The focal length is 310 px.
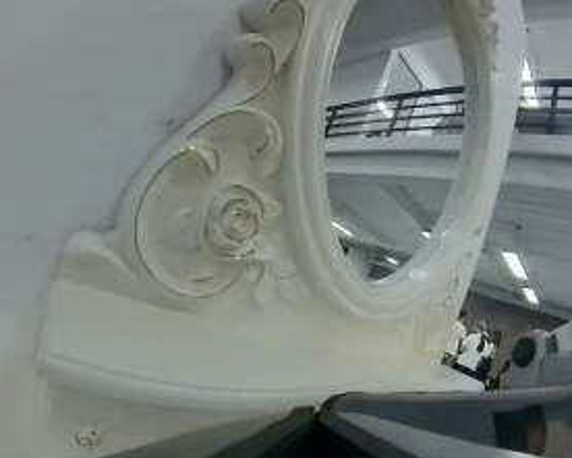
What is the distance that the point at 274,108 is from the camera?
0.999ft

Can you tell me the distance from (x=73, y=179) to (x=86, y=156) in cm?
2.2

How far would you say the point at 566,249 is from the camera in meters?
3.26

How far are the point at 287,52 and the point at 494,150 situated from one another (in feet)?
1.98

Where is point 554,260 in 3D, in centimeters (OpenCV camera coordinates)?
(388.2, 36.7, 360.1)

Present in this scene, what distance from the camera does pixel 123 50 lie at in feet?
0.82

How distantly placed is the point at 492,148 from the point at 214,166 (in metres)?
0.65

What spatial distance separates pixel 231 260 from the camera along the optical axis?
29.2 centimetres

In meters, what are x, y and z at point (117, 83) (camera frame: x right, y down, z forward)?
(-0.149, -0.130, 0.252)

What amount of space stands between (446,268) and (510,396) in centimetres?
54.7

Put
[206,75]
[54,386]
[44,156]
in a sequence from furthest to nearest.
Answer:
1. [206,75]
2. [44,156]
3. [54,386]

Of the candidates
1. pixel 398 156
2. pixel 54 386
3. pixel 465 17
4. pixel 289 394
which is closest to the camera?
pixel 54 386

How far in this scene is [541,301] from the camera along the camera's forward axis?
450.6 cm

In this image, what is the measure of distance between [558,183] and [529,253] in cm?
182.3

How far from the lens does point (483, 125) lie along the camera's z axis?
2.009 feet

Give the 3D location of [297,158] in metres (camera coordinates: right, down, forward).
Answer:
(0.011, -0.072, 0.318)

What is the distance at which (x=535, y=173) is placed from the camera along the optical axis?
2697 millimetres

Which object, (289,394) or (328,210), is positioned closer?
(289,394)

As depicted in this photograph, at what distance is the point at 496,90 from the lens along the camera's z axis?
59.5 centimetres

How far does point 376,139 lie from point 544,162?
6.591 feet

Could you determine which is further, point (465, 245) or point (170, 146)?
point (465, 245)

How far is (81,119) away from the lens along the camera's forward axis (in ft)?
0.79

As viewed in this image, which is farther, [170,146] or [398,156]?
[398,156]
